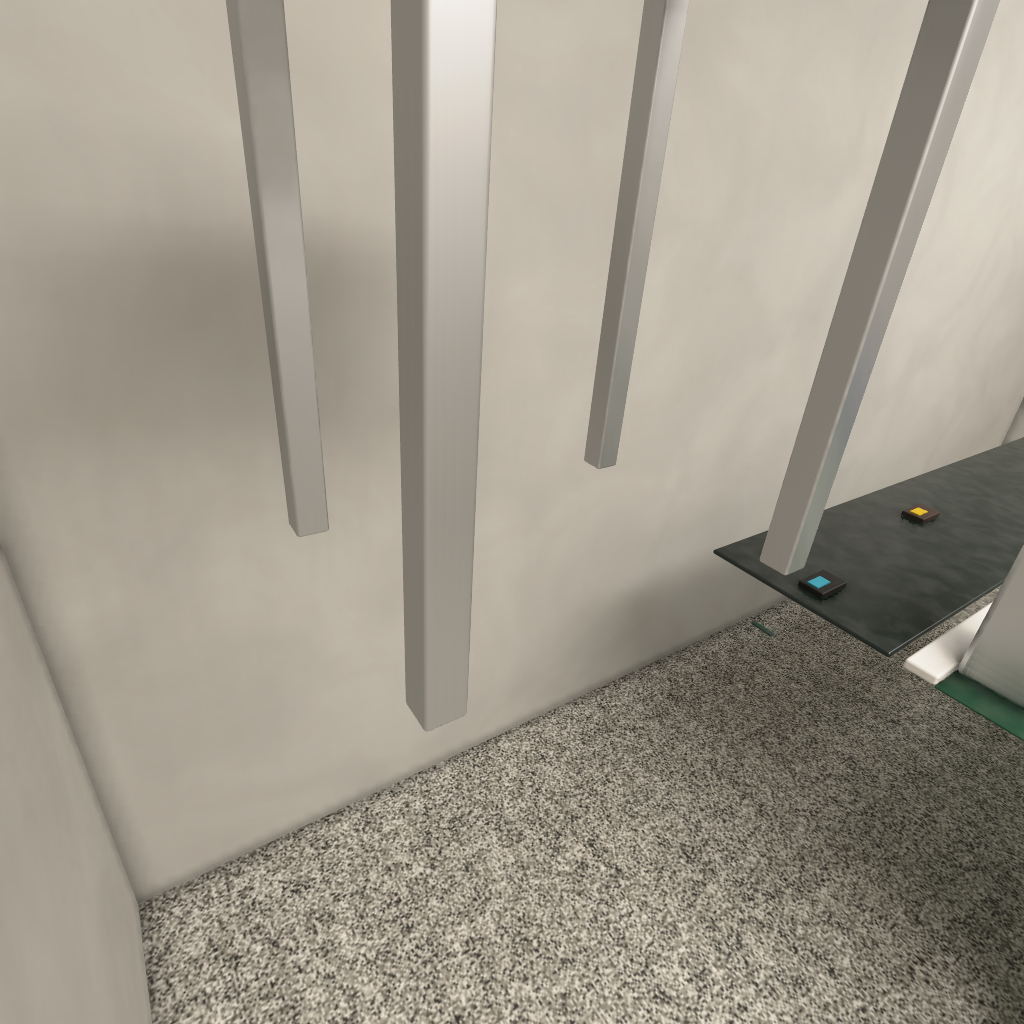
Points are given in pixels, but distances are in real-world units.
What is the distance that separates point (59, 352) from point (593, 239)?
0.896 m

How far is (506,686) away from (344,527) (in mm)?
717

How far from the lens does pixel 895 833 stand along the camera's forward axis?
150.6cm

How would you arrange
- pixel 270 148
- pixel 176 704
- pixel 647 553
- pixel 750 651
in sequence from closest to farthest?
pixel 270 148 → pixel 176 704 → pixel 647 553 → pixel 750 651

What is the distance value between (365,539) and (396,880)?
765mm

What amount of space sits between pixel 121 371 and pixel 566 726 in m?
1.395

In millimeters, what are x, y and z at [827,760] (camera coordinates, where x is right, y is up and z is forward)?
(878, -692, 1693)

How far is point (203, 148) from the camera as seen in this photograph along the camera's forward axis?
78.3 centimetres

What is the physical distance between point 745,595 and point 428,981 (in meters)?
1.538

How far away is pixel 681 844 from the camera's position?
56.79 inches

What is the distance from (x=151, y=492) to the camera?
0.925 meters

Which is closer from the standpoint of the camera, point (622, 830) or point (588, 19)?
point (588, 19)

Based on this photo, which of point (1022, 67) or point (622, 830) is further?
point (1022, 67)

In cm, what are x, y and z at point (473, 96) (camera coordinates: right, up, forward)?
(-1.4, 15.4, 22.6)

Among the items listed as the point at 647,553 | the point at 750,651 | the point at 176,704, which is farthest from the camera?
the point at 750,651

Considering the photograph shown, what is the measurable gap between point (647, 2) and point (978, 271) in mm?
2189

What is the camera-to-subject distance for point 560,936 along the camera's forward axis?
4.089 feet

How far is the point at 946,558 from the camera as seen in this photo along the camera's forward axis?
1.257m

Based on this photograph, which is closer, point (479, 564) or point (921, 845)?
point (479, 564)

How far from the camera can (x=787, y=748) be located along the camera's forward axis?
1.721 m

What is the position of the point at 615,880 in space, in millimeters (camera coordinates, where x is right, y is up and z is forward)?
(231, -822, 1356)

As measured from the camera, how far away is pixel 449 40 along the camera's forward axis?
8.40 inches

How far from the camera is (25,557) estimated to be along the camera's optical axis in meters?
0.869
